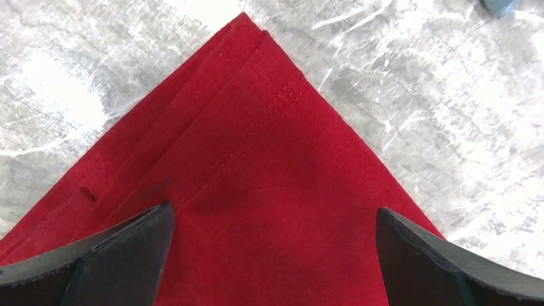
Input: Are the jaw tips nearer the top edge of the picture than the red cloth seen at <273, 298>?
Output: yes
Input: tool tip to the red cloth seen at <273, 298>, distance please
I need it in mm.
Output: 59 millimeters
